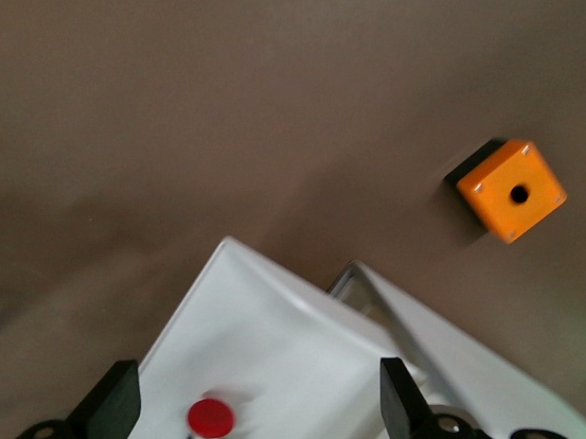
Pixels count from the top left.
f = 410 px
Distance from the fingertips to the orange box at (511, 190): 359 mm.
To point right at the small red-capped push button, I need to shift 49 mm to the left and 119 mm down.
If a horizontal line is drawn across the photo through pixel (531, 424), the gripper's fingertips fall above it.
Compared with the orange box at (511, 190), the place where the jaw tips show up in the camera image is lower.
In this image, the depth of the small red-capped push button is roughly 327 mm.
